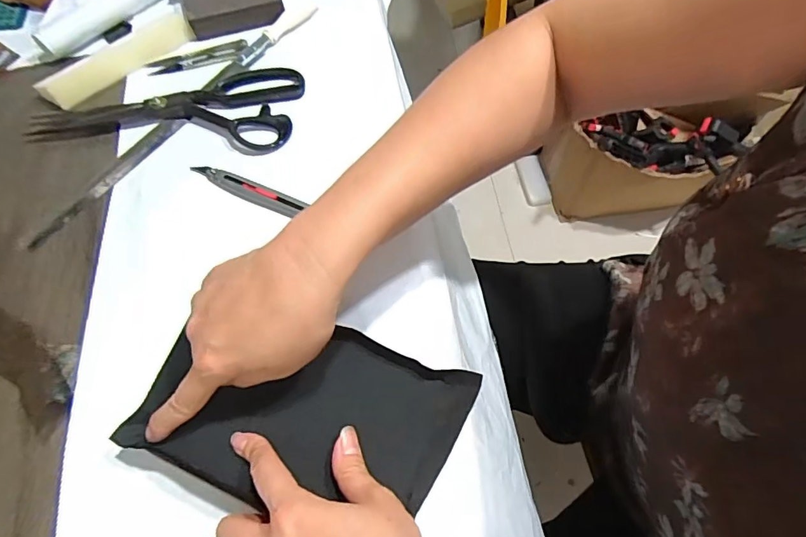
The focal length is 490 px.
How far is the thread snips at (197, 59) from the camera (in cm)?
50.4
